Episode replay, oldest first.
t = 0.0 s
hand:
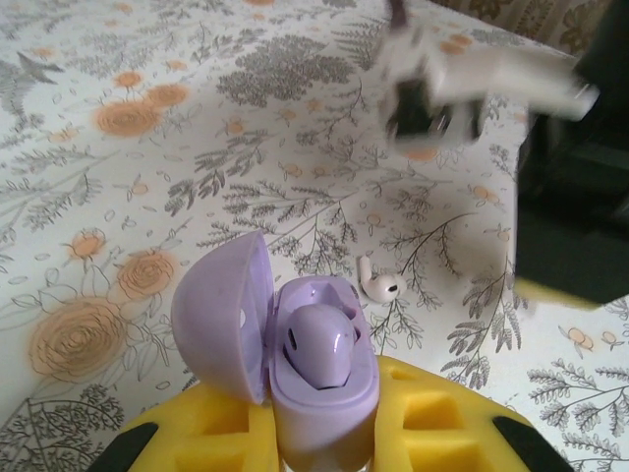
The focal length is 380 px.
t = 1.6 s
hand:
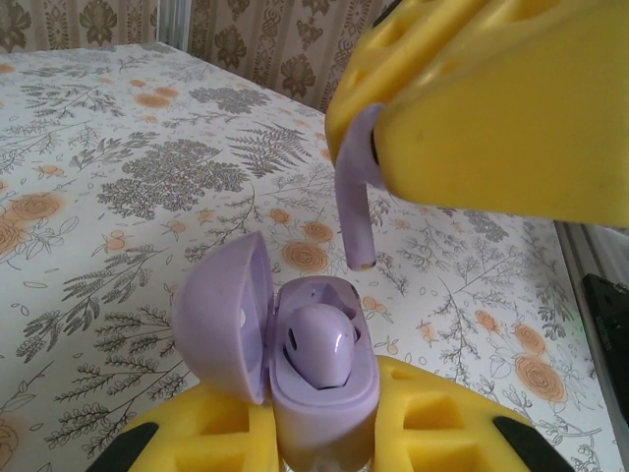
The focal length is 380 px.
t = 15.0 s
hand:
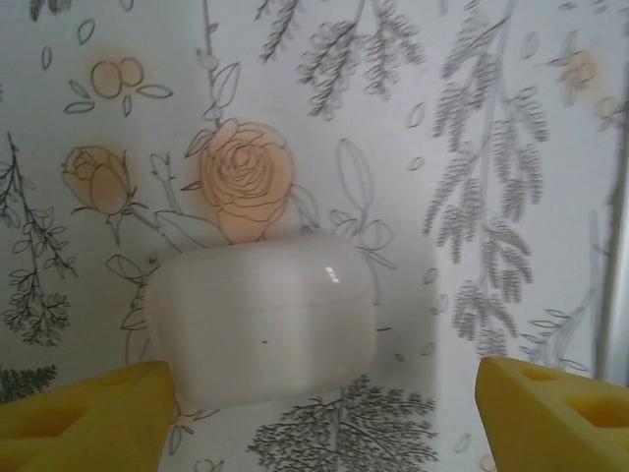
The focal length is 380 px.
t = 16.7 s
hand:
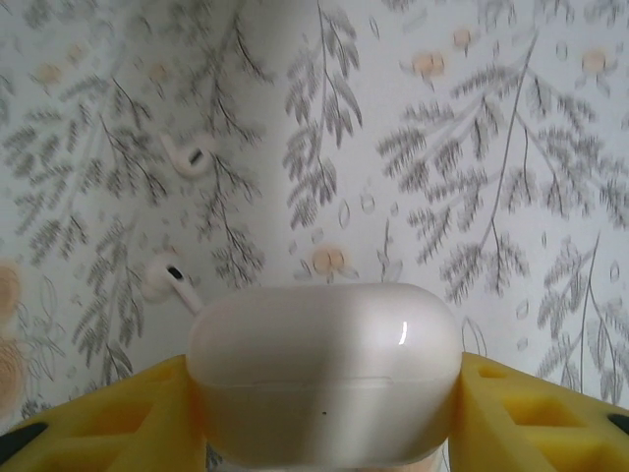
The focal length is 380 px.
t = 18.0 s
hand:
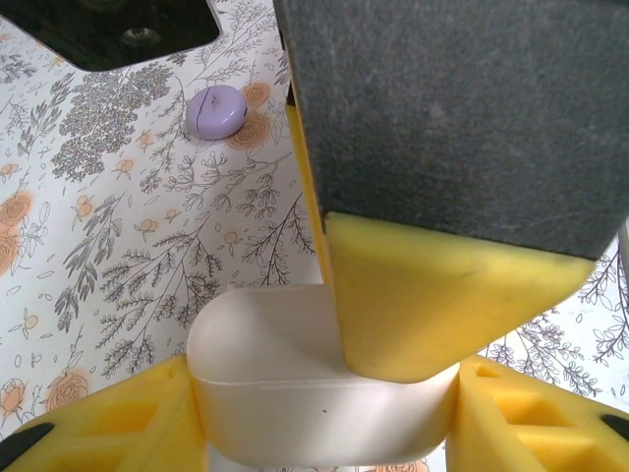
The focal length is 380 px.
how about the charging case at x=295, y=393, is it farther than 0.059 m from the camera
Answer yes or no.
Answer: Yes
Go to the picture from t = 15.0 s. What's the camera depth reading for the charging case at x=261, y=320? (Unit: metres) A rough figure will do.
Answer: 0.09 m
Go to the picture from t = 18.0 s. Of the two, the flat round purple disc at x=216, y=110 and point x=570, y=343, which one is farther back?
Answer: The flat round purple disc at x=216, y=110
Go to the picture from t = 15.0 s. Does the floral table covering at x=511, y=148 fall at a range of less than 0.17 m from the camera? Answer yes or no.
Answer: Yes
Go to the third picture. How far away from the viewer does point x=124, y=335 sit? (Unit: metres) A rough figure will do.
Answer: 0.11 m
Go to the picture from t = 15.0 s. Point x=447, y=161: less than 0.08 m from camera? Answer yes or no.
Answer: No
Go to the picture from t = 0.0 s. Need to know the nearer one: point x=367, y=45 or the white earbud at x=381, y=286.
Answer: The white earbud at x=381, y=286
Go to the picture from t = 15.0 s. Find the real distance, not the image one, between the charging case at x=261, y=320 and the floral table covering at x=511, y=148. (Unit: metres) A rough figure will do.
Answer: 0.09 m
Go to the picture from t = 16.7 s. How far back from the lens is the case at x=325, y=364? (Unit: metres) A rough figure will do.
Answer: 0.07 m
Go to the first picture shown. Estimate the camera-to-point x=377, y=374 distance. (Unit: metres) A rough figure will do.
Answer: 0.07 m
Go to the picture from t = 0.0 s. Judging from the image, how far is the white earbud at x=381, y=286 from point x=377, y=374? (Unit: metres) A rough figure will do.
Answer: 0.13 m
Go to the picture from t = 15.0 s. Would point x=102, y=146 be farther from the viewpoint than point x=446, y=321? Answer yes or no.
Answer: No
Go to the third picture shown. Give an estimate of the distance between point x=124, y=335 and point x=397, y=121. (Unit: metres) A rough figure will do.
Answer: 0.10 m
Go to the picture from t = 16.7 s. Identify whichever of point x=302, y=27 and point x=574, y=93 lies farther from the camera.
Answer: Point x=302, y=27
